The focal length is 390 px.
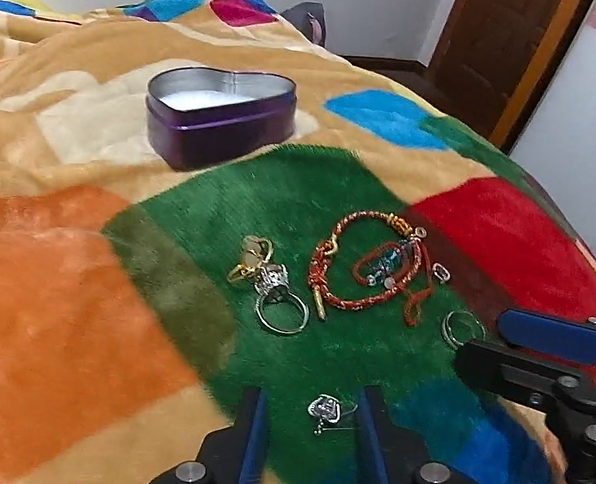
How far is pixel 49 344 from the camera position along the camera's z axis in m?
0.10

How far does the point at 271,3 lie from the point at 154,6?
3.287ft

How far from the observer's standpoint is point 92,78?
28.0cm

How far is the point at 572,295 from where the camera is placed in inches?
7.84

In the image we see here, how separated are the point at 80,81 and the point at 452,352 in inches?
13.10

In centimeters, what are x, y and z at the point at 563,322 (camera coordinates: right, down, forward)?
(11.6, 3.1, 14.1)

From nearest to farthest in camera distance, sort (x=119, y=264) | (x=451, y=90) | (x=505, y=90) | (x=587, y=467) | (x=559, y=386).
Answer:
(x=587, y=467) → (x=559, y=386) → (x=119, y=264) → (x=505, y=90) → (x=451, y=90)

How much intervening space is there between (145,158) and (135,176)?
16 millimetres

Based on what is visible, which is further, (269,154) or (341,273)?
(269,154)

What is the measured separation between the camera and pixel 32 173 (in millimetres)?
182

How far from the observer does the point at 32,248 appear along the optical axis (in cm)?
12.7

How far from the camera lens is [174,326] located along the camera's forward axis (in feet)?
0.44

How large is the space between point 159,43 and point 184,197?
0.22m

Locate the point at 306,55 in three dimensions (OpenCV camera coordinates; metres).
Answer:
(0.007, -0.203, 0.391)

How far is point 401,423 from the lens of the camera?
0.12 metres

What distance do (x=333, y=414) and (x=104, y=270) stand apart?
0.324 ft

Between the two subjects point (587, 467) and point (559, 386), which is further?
point (559, 386)

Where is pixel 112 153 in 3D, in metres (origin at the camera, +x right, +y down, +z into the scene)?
(-0.115, -0.058, 0.222)

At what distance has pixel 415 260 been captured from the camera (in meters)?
0.18

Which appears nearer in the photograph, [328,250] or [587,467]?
[587,467]

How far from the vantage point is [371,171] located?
0.739 feet

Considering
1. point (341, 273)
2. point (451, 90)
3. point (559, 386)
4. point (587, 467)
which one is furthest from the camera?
point (451, 90)

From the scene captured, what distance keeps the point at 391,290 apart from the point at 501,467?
3.44 inches
